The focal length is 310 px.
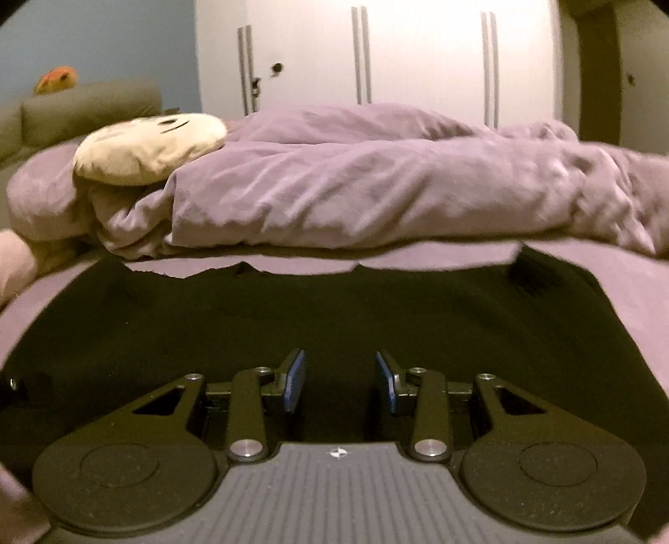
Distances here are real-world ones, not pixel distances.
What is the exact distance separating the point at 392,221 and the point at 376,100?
1678 millimetres

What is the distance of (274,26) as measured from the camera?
1511 millimetres

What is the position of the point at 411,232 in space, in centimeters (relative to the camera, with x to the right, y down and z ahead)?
(9.4, -6.6, 40.0)

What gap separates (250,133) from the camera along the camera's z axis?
66.9cm

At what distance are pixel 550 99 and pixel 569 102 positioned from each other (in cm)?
110.6

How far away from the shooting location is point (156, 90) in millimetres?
1233

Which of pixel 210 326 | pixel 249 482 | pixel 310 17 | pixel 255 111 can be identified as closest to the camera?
pixel 249 482

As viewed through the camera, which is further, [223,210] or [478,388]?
[223,210]

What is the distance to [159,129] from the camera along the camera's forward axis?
42.0 cm

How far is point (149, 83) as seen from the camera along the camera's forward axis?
1175 millimetres

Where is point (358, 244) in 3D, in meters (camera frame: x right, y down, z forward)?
(0.026, -0.051, 0.408)

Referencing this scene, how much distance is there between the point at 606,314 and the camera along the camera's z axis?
0.574 ft

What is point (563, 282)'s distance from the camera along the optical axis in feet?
0.698

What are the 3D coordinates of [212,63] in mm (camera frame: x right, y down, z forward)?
(-922, -1586, 1714)

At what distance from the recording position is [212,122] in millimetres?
490

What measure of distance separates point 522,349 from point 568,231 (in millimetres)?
341

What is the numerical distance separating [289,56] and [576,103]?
2.590 meters

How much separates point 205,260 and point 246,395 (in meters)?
0.385

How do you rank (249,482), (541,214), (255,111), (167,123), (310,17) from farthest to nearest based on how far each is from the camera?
(255,111) > (310,17) > (167,123) > (541,214) > (249,482)

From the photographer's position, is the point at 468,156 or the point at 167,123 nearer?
the point at 468,156

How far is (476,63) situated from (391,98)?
1.944ft

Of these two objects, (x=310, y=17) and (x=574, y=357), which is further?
(x=310, y=17)

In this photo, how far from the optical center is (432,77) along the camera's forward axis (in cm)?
152.5
